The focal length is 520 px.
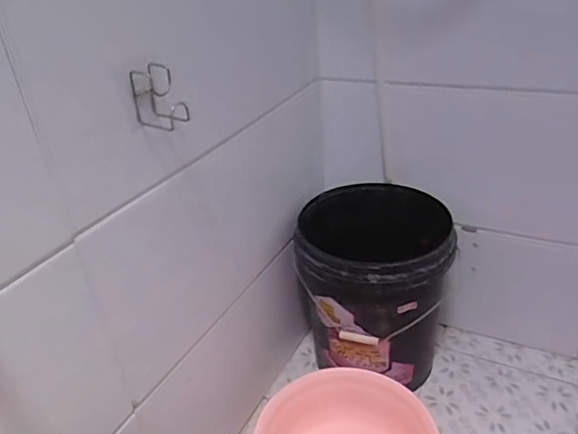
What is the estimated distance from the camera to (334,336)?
40.99 inches

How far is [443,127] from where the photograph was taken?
3.772 feet

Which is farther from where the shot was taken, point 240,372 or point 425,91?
point 240,372

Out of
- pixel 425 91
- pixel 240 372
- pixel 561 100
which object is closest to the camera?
pixel 561 100

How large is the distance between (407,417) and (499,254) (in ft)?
1.297

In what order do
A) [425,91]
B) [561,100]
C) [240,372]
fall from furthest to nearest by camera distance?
[240,372] > [425,91] > [561,100]

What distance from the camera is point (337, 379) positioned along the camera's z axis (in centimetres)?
103.8

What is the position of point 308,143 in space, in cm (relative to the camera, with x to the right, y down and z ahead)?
(5.3, -19.6, 137.8)

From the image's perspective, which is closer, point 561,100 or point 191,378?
point 561,100

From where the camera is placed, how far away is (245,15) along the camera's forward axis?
133.5cm

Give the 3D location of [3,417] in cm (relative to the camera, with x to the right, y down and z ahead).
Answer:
(-31.5, 22.1, 56.9)

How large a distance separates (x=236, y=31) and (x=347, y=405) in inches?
38.69

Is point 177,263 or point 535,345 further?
point 535,345

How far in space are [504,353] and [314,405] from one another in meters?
0.488

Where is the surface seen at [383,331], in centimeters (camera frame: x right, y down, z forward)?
(18.4, 22.2, 100.0)

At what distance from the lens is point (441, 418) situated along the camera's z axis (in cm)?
105.7

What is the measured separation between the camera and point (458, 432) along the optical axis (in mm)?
1030

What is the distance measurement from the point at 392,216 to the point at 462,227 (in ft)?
0.509

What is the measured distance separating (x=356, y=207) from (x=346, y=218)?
3.9 centimetres

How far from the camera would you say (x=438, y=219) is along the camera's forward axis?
1119mm

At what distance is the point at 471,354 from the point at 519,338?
0.123 meters

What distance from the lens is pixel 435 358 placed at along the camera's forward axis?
47.65 inches

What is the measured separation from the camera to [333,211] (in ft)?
3.868
